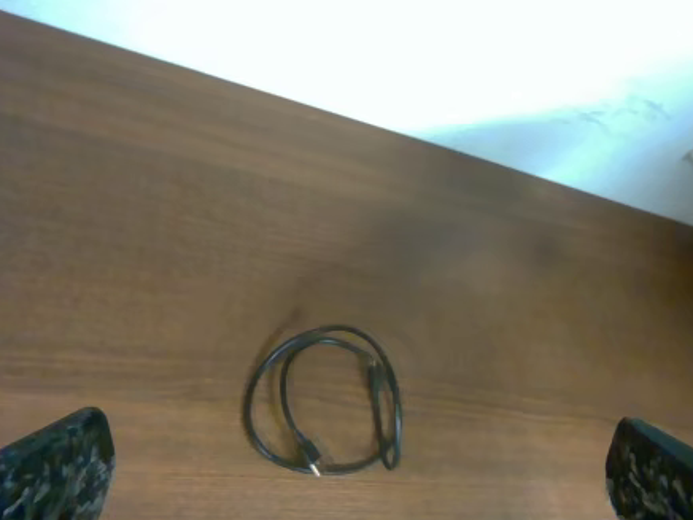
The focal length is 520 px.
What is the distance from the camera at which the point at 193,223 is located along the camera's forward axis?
54.9 cm

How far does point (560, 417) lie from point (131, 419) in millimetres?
473

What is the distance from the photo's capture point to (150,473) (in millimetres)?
415

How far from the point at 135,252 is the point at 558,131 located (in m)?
0.624

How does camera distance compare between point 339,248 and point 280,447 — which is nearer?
point 280,447

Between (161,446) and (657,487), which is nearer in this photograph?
(657,487)

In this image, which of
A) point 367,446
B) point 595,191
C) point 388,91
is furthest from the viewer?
point 595,191

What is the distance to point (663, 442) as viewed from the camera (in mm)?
80

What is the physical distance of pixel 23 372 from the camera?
41.7 cm

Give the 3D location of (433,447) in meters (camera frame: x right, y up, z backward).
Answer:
(0.089, -0.192, -0.523)

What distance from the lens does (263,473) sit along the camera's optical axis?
44.7 centimetres

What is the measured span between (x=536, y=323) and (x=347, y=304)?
274mm

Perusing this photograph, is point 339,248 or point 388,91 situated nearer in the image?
point 339,248

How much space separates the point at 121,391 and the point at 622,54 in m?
0.711

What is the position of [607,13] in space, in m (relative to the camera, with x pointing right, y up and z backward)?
(0.322, 0.303, -0.614)

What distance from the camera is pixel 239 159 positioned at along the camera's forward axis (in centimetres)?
61.8

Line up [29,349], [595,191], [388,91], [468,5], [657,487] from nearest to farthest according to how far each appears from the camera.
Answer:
[657,487] < [29,349] < [468,5] < [388,91] < [595,191]

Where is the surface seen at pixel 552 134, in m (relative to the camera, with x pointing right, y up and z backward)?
(0.319, 0.195, -0.783)

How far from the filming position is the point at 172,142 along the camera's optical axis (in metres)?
0.592

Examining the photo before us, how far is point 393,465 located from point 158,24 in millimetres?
554

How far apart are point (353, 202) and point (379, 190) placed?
0.167ft

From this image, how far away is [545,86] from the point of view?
706mm

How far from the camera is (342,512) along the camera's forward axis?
456 mm
